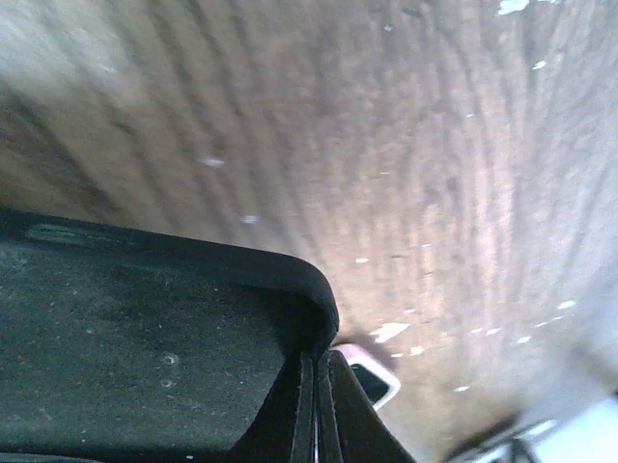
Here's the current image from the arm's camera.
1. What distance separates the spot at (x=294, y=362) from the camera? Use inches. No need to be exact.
Around 3 inches.
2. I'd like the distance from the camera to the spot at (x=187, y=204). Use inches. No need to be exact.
Estimated at 5 inches.
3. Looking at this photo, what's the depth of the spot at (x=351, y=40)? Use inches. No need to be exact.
About 4 inches.
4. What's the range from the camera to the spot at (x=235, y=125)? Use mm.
Roughly 109 millimeters from the viewpoint.
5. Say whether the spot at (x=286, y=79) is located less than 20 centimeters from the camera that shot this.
yes
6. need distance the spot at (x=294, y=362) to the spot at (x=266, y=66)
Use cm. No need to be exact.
8 centimeters
